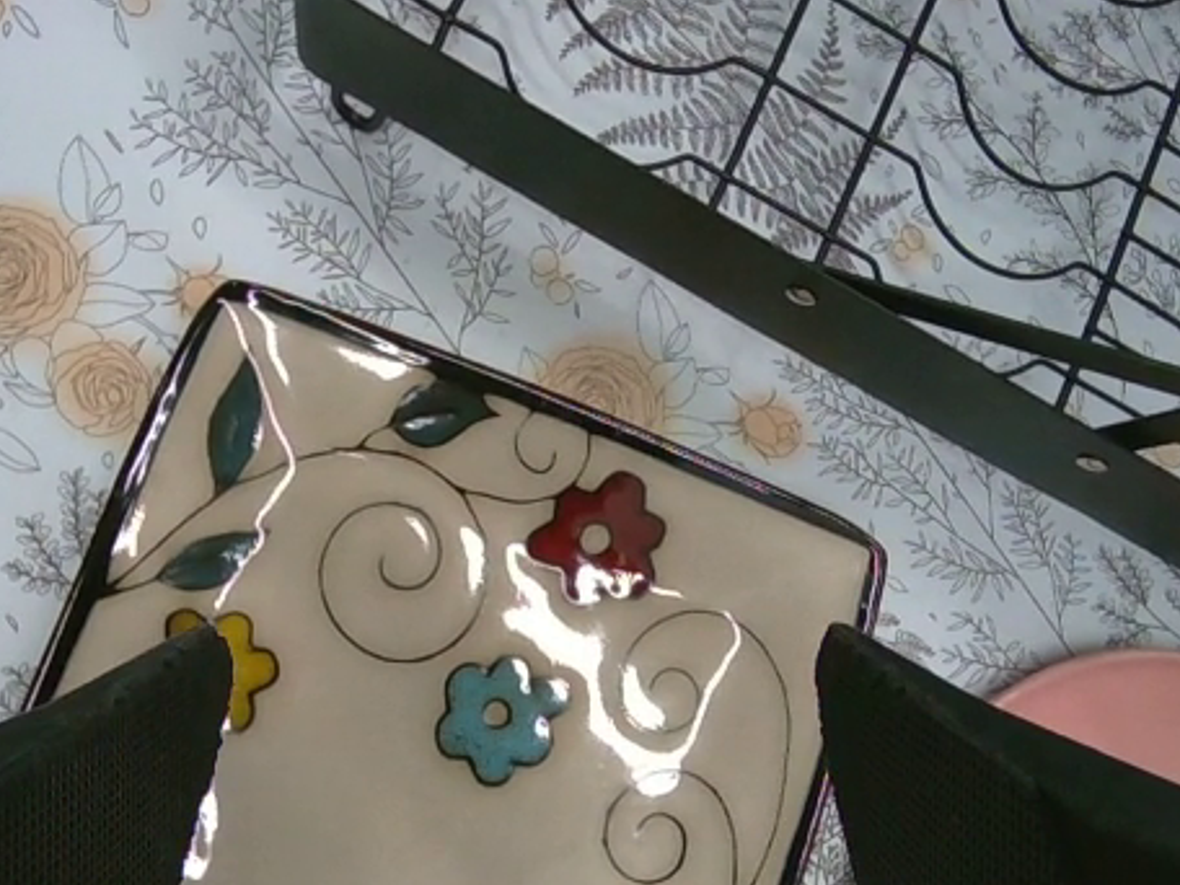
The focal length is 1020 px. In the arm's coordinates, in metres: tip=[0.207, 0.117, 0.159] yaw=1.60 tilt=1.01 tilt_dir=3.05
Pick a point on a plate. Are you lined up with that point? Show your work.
Plate: at (513, 806)
Where the gripper would land, going straight down: (429, 646)
Offset right in the picture ~ 0.024 m
Offset up in the picture ~ -0.044 m
Picture right, in the arm's axes = (cos(yaw), sin(yaw)) = (cos(1.60), sin(1.60)) = (-0.029, 1.000)
Picture up, in the arm's axes = (-sin(yaw), cos(yaw)) = (-1.000, -0.029)
Move = offset right * picture right + offset up * picture up = 0.024 * (-0.029, 1.000) + (-0.044) * (-1.000, -0.029) = (0.043, 0.025) m
Goal = tip + move = (0.207, 0.117) + (0.043, 0.025) = (0.250, 0.142) m
Length of the move = sqrt(0.043**2 + 0.025**2) = 0.050 m
Lined up (within 0.02 m)? 0.050 >= 0.02, so no
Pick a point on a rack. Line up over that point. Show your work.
Rack: at (743, 195)
Where the gripper would land, going straight down: (429, 646)
Offset right in the picture ~ 0.098 m
Offset up in the picture ~ 0.143 m
Picture right, in the arm's axes = (cos(yaw), sin(yaw)) = (cos(1.60), sin(1.60)) = (-0.029, 1.000)
Picture up, in the arm's axes = (-sin(yaw), cos(yaw)) = (-1.000, -0.029)
Move = offset right * picture right + offset up * picture up = 0.098 * (-0.029, 1.000) + 0.143 * (-1.000, -0.029) = (-0.146, 0.094) m
Goal = tip + move = (0.207, 0.117) + (-0.146, 0.094) = (0.061, 0.211) m
Length of the move = sqrt((-0.146)**2 + 0.094**2) = 0.174 m
Lined up before moving (within 0.02 m)? 0.174 >= 0.02, so no
